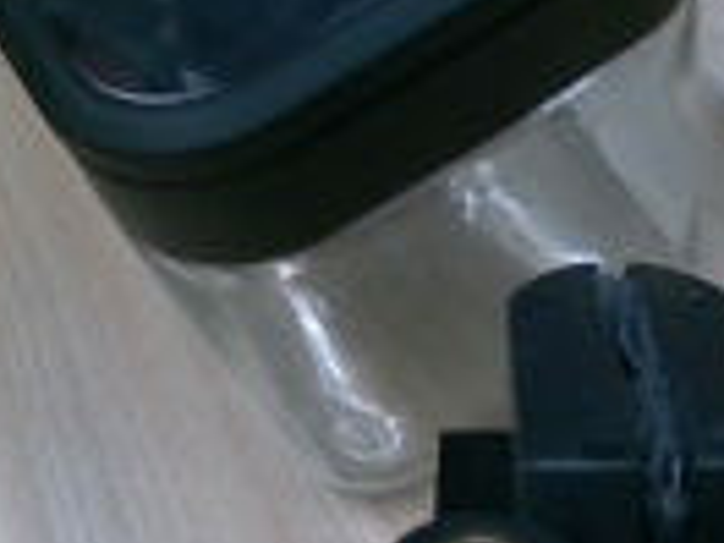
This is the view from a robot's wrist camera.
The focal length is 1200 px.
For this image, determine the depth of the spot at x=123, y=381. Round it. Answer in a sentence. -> The estimated depth of the spot at x=123, y=381 from the camera is 8 inches.
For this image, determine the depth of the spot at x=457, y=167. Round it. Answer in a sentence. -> The estimated depth of the spot at x=457, y=167 from the camera is 5 inches.
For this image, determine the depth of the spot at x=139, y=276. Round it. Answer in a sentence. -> The estimated depth of the spot at x=139, y=276 from the camera is 9 inches.
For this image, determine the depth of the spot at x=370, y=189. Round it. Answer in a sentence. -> The estimated depth of the spot at x=370, y=189 from the camera is 5 inches.
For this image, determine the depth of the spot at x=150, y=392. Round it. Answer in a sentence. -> The estimated depth of the spot at x=150, y=392 from the camera is 8 inches.
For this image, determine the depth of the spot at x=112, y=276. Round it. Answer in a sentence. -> The estimated depth of the spot at x=112, y=276 from the camera is 9 inches.
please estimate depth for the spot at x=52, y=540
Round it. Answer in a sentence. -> The distance from the camera to the spot at x=52, y=540 comes out to 8 inches.
